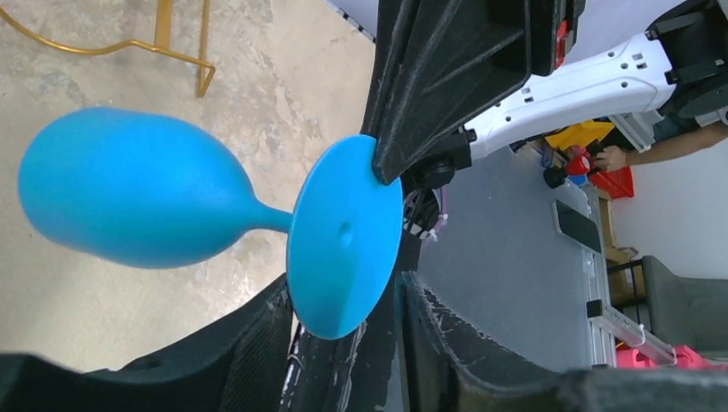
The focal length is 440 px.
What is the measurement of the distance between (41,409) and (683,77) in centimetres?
48.6

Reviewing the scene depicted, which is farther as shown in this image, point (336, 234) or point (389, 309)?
point (389, 309)

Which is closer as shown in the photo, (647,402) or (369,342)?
(647,402)

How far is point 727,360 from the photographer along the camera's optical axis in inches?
73.25

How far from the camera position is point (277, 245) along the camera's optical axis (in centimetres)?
44.1

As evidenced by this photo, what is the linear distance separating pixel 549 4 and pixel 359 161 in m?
0.09

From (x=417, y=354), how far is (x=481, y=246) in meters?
0.56

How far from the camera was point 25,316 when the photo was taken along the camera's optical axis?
0.30 m

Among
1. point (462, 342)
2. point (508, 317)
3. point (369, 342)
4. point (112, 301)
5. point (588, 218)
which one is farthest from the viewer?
point (588, 218)

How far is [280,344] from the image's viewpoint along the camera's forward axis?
10.8 cm

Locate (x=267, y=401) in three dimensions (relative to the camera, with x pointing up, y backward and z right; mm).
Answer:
(-42, -95, -21)

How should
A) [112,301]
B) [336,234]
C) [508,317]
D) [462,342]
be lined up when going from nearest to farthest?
[462,342] → [336,234] → [112,301] → [508,317]

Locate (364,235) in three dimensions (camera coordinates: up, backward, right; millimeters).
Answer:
(-12, -169, 0)

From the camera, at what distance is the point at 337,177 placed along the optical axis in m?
0.15

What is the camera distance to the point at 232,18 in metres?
0.52

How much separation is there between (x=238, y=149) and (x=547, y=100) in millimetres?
312

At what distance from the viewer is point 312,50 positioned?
58.0cm

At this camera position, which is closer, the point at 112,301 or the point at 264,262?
the point at 112,301

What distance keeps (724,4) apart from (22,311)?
0.54 m

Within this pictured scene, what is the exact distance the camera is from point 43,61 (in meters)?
0.37

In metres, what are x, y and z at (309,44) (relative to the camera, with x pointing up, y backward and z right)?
(0.215, -0.581, -0.072)

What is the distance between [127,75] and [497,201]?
0.54m

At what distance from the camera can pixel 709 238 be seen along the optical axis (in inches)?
87.46
